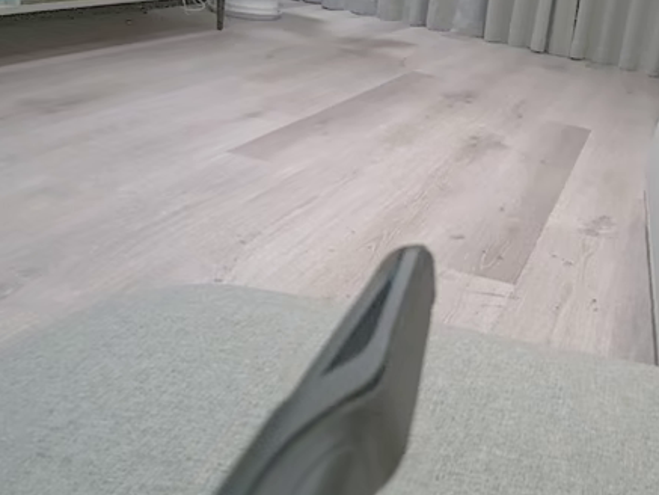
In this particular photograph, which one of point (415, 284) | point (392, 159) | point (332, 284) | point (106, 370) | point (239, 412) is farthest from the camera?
point (392, 159)

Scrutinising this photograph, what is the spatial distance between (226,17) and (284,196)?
1.903m

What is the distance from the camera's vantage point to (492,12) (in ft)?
11.622

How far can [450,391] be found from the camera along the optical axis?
36.5cm

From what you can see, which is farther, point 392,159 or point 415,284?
point 392,159

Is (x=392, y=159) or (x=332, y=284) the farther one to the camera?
(x=392, y=159)

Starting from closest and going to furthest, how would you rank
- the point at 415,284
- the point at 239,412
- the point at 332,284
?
the point at 415,284 → the point at 239,412 → the point at 332,284

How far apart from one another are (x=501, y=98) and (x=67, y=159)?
1.394 metres

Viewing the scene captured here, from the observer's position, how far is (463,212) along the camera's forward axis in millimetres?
1538

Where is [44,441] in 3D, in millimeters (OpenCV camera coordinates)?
(-107, 76, 341)

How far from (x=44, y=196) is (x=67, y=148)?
26.2 cm

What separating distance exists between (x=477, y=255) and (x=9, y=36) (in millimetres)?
1769

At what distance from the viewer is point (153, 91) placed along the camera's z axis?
2136 millimetres

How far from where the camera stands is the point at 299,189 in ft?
5.188

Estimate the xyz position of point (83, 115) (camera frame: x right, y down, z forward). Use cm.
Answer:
(-53.2, -30.3, 189.5)

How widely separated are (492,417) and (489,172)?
1498 millimetres

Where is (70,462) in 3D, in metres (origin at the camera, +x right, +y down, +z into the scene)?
(-0.095, 0.082, 0.328)

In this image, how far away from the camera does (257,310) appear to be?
0.453 metres

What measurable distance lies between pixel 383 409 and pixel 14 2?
227.3 centimetres

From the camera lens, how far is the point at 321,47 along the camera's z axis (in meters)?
2.932

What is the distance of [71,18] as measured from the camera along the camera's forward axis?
9.369 feet

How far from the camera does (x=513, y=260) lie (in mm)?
1346

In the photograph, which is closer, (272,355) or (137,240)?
(272,355)
